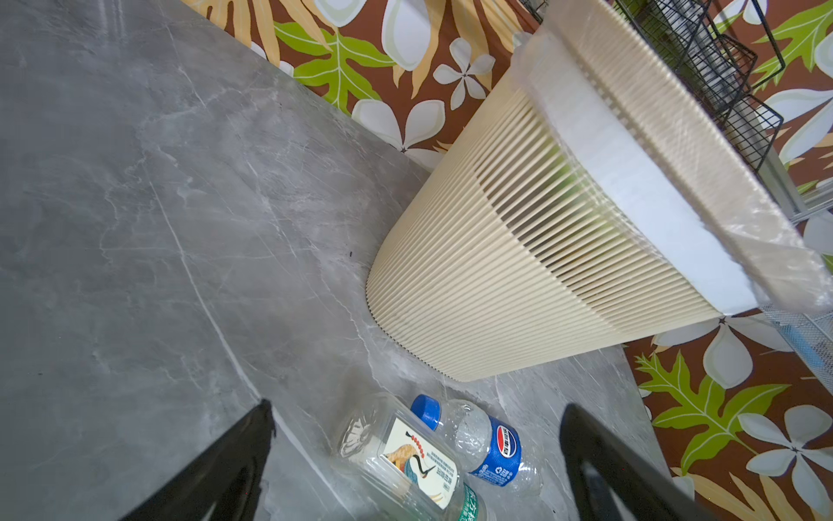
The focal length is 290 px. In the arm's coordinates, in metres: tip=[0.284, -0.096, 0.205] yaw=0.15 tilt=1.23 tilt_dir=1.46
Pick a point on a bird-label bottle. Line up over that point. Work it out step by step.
Bird-label bottle: pixel (419, 455)
Where the gripper would land: (257, 478)
Gap right in the picture ~ 0.099 m
Gap up in the picture ~ 0.012 m
Picture right, in the arm's axes = (cos(yaw), sin(yaw)) = (cos(0.15), sin(0.15)) = (0.989, 0.149)
Picture up, in the arm's axes = (-sin(yaw), cos(yaw)) = (-0.149, 0.989)
Move = gap right * picture right + gap up * picture up = 0.099 * (0.989, 0.149) + 0.012 * (-0.149, 0.989) = (0.096, 0.027) m
New position = tip + move = (0.284, -0.096) + (0.096, 0.027) = (0.380, -0.069) m
Length of the move = sqrt(0.096**2 + 0.027**2) = 0.100 m
Lined up to begin with (within 0.02 m)? 0.100 >= 0.02, so no
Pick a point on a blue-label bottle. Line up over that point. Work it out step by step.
Blue-label bottle: pixel (491, 450)
Where the gripper would land: (257, 478)
Gap right in the picture ~ 0.190 m
Gap up in the picture ~ 0.022 m
Picture right, in the arm's axes = (cos(yaw), sin(yaw)) = (cos(0.15), sin(0.15)) = (0.989, 0.149)
Picture up, in the arm's axes = (-sin(yaw), cos(yaw)) = (-0.149, 0.989)
Move = gap right * picture right + gap up * picture up = 0.190 * (0.989, 0.149) + 0.022 * (-0.149, 0.989) = (0.185, 0.050) m
New position = tip + move = (0.284, -0.096) + (0.185, 0.050) = (0.469, -0.046) m
Length of the move = sqrt(0.185**2 + 0.050**2) = 0.192 m
Lined up to begin with (within 0.02 m)? 0.192 >= 0.02, so no
